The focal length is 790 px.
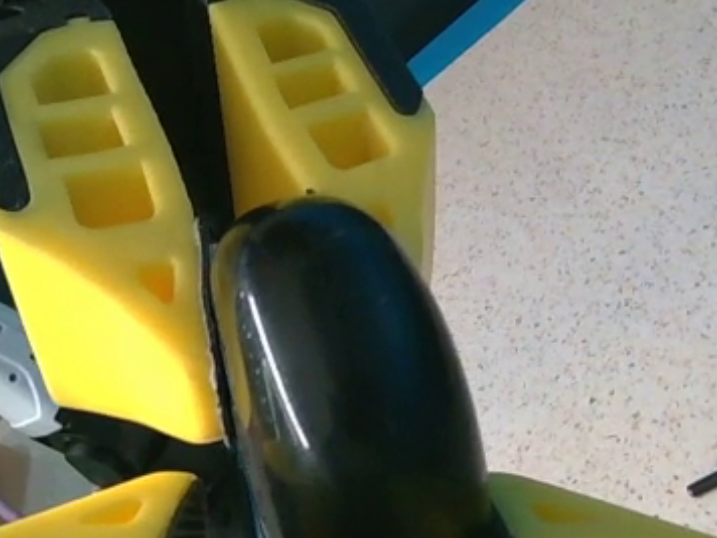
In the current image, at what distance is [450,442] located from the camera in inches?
2.90

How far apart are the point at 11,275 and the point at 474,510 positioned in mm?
66

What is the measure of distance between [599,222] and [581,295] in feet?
0.176

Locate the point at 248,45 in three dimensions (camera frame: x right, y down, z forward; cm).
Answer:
(-1.7, -3.5, 12.1)

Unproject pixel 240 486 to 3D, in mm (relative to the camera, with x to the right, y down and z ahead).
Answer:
(-85, 155, 572)

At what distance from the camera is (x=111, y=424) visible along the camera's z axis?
0.518 meters

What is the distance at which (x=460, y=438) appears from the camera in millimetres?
74

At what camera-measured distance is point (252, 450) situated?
0.267 ft

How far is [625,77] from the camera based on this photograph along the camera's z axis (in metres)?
0.569

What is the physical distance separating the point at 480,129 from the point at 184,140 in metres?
0.511

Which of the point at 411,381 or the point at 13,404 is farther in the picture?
the point at 13,404

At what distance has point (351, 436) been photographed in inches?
2.82

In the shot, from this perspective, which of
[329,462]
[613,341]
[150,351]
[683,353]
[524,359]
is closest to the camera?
[329,462]

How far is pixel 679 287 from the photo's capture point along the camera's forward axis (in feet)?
1.476

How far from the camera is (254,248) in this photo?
0.265ft

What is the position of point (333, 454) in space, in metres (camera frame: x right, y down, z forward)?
(-0.002, 0.016, 0.072)

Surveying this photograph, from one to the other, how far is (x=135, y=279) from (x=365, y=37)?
0.187ft

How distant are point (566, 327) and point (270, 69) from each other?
394 millimetres

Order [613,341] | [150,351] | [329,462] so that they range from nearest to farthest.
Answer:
[329,462] → [150,351] → [613,341]

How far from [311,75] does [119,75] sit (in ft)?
0.095

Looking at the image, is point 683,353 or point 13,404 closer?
point 683,353

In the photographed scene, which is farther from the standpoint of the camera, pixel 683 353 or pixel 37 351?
pixel 683 353

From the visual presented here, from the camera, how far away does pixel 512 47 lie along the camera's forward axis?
2.224 ft
